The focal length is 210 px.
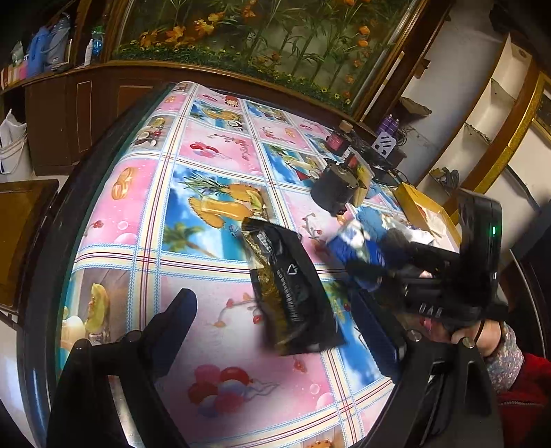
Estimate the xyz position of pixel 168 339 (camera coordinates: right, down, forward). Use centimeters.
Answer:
(-4.3, 4.6, 6.9)

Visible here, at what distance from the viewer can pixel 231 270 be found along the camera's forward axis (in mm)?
181

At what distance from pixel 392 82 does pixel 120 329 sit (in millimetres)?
2090

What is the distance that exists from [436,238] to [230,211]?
541 millimetres

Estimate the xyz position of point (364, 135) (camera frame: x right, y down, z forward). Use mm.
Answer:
(719, -717, 1506)

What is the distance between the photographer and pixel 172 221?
18.2 cm

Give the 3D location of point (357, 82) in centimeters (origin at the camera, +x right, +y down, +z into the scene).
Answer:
(63.3, -110.5, 129.6)

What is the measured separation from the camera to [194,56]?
2.961ft

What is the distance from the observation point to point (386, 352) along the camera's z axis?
64 millimetres

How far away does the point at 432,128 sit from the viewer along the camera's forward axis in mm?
1373

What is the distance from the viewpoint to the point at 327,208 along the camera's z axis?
31.6cm

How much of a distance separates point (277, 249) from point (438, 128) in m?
2.024

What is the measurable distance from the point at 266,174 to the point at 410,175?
183.0cm

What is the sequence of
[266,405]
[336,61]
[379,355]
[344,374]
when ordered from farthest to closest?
[336,61] > [344,374] > [266,405] > [379,355]

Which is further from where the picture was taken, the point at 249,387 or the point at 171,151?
the point at 171,151

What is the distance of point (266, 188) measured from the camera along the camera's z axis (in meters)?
0.294

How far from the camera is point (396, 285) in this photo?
6.13 inches

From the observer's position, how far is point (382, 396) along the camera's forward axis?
0.142 metres

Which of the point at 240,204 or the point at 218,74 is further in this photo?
the point at 218,74

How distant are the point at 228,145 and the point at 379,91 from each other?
1774 millimetres

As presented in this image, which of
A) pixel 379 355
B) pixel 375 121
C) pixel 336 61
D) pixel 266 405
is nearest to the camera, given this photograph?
pixel 379 355

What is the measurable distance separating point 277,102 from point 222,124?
1043 mm
